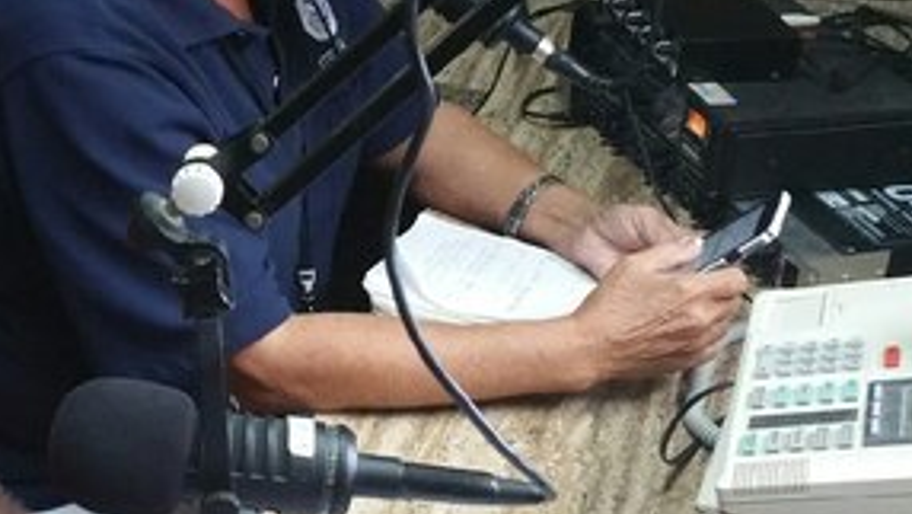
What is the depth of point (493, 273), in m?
1.64
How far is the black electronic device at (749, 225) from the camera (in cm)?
156.1
